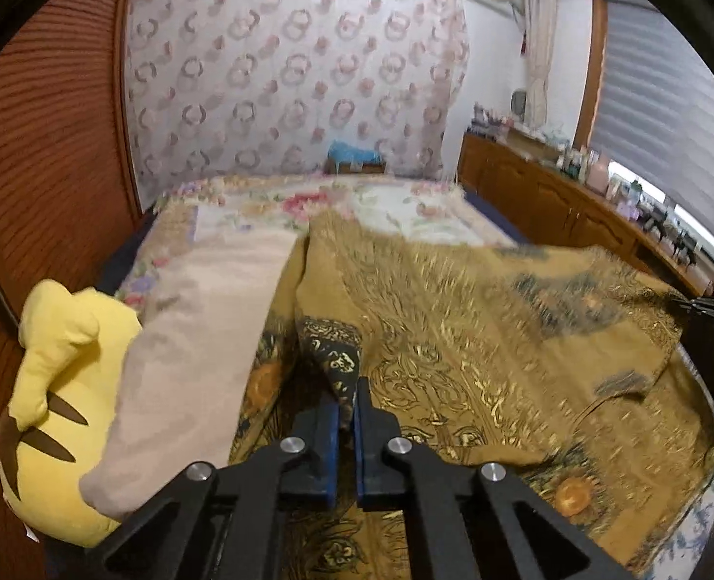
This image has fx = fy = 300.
What's the range from the camera to the point at (x=394, y=175) in m? A rough figure will do. Reply in plain English.
=> The point at (x=394, y=175) has a depth from the camera of 2.1 m.
I'd like the distance from the camera to the point at (x=342, y=103). [m] A rough figure will do. Reply in plain English.
=> Measured from the camera, the point at (x=342, y=103) is 1.7 m away.
Depth reading at the point at (x=270, y=92) in m? A rough figure will do. Reply in plain English.
=> The distance from the camera to the point at (x=270, y=92) is 1.5 m.
Tell me the distance between the camera and the point at (x=539, y=121). [m] A rough figure will do. Reply in plain English.
=> The point at (x=539, y=121) appears at a camera distance of 1.6 m.
Which of these is closer to the viewer: the point at (x=318, y=509) or the point at (x=239, y=343)? Reply in plain English.
=> Comparing how far the point at (x=318, y=509) and the point at (x=239, y=343) are from the camera, the nearer is the point at (x=318, y=509).
distance the point at (x=270, y=92) and the point at (x=539, y=121)
[m] A rough figure will do. Reply in plain English.
=> The real-world distance between the point at (x=270, y=92) and the point at (x=539, y=121) is approximately 1.8 m.
